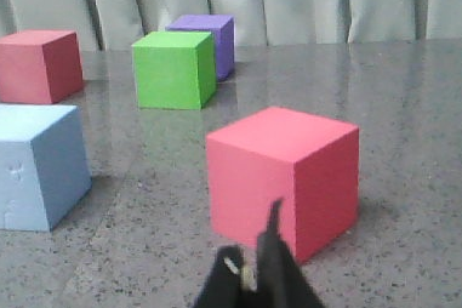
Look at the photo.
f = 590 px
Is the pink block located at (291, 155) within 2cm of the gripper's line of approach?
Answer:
no
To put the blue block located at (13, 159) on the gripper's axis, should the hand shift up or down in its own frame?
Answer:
down
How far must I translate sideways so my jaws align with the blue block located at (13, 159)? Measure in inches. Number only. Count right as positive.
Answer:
-5
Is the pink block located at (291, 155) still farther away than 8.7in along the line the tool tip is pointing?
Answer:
no
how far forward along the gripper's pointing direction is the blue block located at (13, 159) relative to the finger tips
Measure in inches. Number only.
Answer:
9
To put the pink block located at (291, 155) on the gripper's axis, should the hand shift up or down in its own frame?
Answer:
down
